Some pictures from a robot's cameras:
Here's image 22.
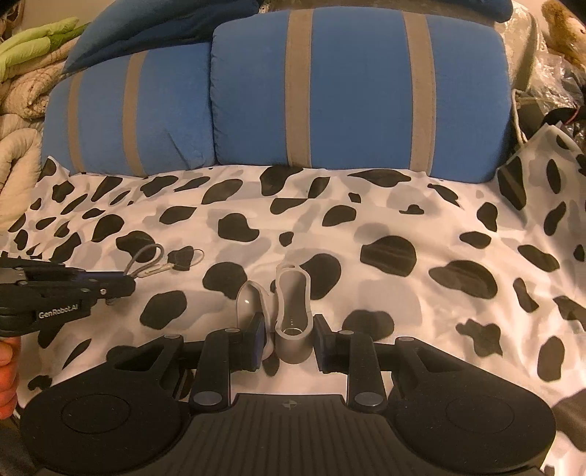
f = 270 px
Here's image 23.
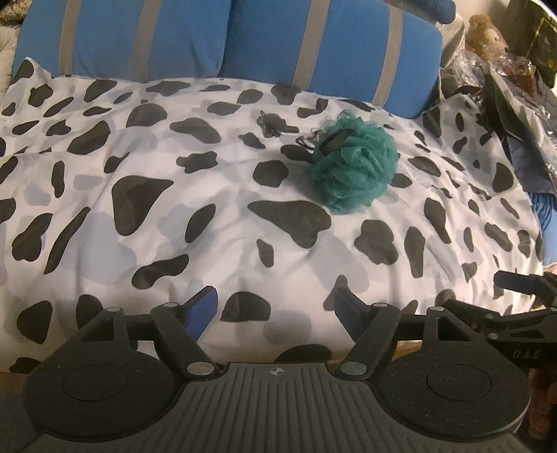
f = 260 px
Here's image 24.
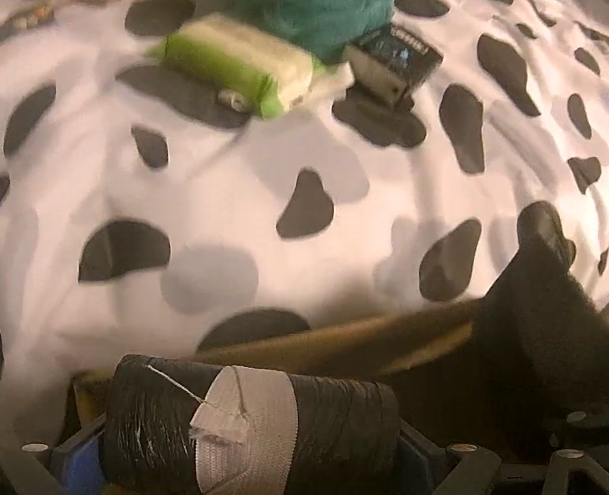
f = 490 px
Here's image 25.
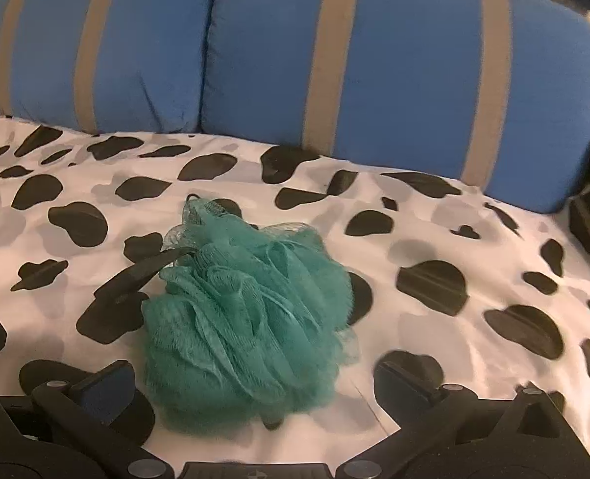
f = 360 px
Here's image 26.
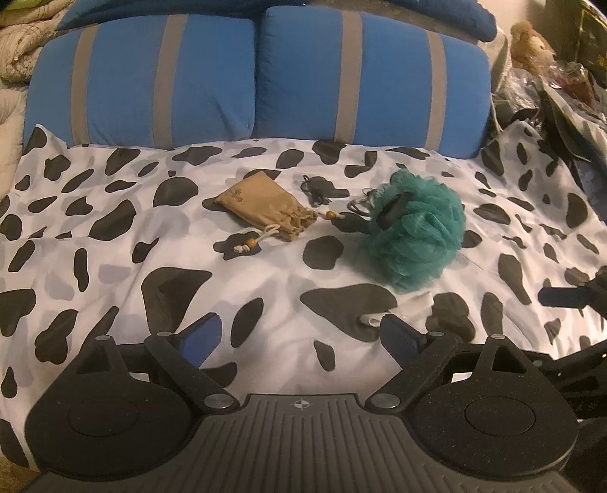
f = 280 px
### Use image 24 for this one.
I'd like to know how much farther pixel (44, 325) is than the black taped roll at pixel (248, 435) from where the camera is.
about 9.2 cm

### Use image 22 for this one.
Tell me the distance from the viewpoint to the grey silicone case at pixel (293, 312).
about 13.7 cm

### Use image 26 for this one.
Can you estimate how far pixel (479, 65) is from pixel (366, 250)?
about 61.9 cm

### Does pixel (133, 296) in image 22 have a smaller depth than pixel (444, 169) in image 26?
yes

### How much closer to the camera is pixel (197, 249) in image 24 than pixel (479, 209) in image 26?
20.3 cm

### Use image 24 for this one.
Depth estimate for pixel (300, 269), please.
about 26.0 cm

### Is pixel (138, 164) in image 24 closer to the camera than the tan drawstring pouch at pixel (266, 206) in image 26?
yes

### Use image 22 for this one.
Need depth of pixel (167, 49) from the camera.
about 43.4 cm

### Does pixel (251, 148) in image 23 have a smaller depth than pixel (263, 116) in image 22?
yes

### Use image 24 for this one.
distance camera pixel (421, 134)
about 30.5 cm

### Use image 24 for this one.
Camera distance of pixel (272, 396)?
about 12.0 cm

